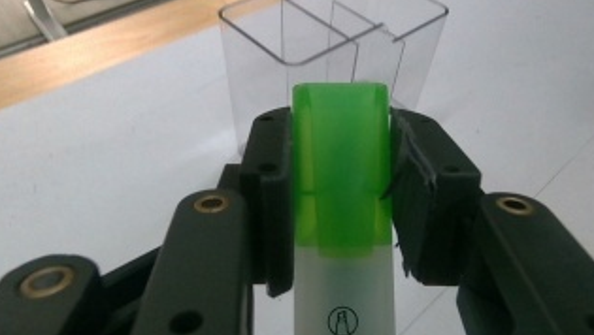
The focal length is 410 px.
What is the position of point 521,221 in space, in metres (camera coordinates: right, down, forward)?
(0.041, 0.010, 0.072)

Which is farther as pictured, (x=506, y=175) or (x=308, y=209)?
(x=506, y=175)

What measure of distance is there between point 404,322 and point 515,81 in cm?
24.4

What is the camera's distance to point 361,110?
10.1 centimetres

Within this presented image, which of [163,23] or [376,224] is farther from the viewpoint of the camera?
[163,23]

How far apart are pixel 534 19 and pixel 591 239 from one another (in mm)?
268

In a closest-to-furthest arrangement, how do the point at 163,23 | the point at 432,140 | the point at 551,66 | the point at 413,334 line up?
the point at 432,140 < the point at 413,334 < the point at 551,66 < the point at 163,23

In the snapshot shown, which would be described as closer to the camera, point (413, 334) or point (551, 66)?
point (413, 334)

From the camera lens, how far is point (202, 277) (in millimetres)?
61

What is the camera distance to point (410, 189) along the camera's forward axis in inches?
3.57

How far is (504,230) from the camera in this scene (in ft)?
0.23

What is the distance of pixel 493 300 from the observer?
0.239 feet

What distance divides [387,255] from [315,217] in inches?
0.80

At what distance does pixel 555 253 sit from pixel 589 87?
35.9cm

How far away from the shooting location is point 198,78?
0.34 meters

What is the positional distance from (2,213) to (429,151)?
0.26 meters

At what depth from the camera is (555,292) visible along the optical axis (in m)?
0.06

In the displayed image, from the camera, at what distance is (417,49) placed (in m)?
0.25

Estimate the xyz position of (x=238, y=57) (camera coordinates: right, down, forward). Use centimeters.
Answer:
(-3.1, -5.8, 22.0)

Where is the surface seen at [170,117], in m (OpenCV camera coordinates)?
(-0.093, -0.037, 0.306)

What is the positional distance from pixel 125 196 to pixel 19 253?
6.2 centimetres

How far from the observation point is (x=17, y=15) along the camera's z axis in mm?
1586

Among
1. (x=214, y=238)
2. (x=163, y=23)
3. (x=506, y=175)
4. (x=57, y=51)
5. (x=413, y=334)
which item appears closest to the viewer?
(x=214, y=238)
